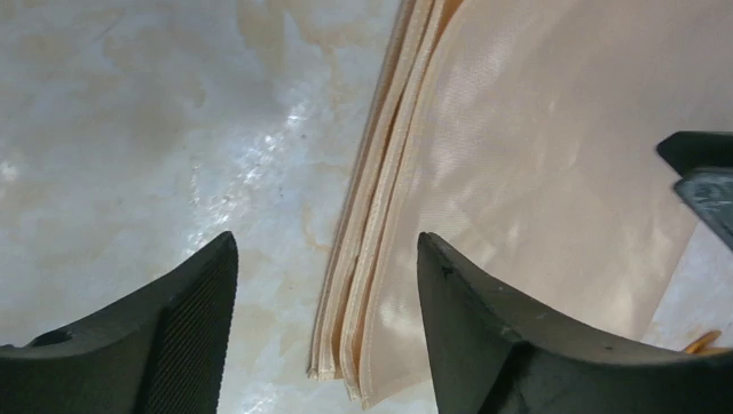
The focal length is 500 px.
Is it the spot at pixel column 569, row 102 or the spot at pixel column 317, row 156 that's farther from the camera?
Answer: The spot at pixel column 569, row 102
Order the spot at pixel column 575, row 77 and the spot at pixel column 191, row 344 by distance to the camera: which is closest?
Answer: The spot at pixel column 191, row 344
How far away does the spot at pixel column 330, row 170 sit from the point where this was shot? (Unit: m)
Answer: Roughly 0.201 m
Range to the spot at pixel column 548, row 263? (Unit: m)
Answer: Roughly 0.304 m
Tell me the distance between the camera and the spot at pixel column 123, row 116. (Unit: m)
Answer: Roughly 0.154 m
Please give distance of the spot at pixel column 569, row 102 from the spot at pixel column 575, row 77. (Unit: m)
Answer: Roughly 0.013 m
Any idea how far the spot at pixel column 330, row 170 is from the spot at pixel column 317, row 156? (Unit: m)
Answer: Roughly 0.009 m
